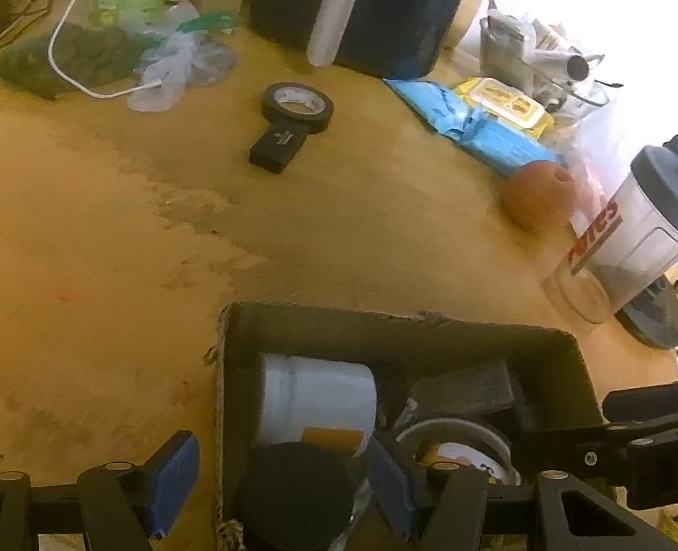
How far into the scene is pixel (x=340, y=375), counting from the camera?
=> About 25.8 centimetres
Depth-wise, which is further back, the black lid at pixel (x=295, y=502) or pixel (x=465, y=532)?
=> The black lid at pixel (x=295, y=502)
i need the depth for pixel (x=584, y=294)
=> About 40.8 centimetres
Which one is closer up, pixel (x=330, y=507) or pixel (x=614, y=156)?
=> Pixel (x=330, y=507)
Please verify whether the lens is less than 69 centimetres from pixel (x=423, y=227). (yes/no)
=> Yes
